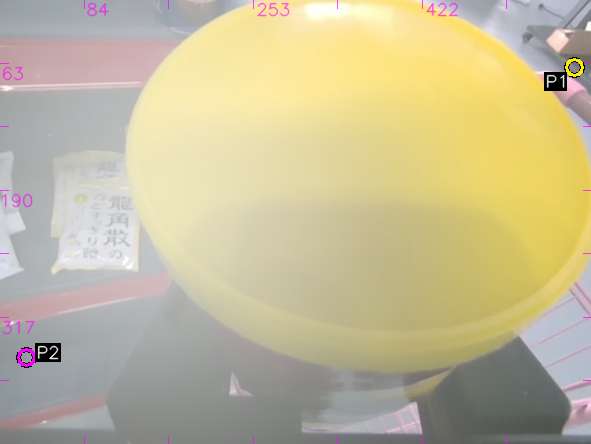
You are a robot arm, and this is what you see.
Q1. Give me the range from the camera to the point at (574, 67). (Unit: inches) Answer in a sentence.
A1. Its depth is about 100.9 inches.

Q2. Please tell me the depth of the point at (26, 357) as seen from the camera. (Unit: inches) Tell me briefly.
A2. 34.9 inches.

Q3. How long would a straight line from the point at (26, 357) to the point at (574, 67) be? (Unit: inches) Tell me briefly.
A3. About 123.6 inches.

